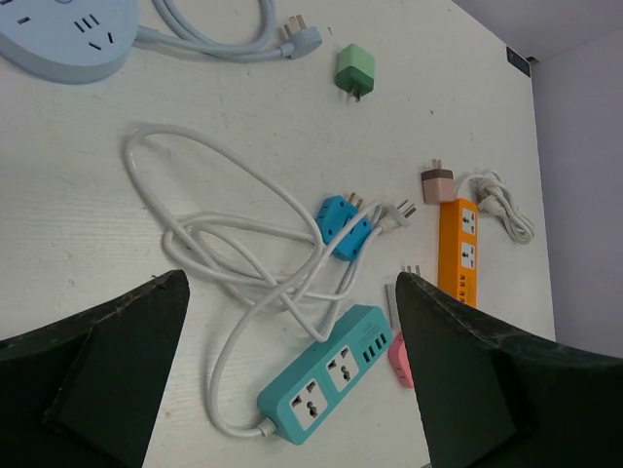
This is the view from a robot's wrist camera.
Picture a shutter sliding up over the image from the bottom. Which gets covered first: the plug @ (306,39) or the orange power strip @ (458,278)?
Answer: the orange power strip
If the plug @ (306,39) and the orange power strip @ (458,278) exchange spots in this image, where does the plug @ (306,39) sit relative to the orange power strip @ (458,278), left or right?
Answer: right
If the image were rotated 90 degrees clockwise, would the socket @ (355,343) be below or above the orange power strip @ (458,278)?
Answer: above
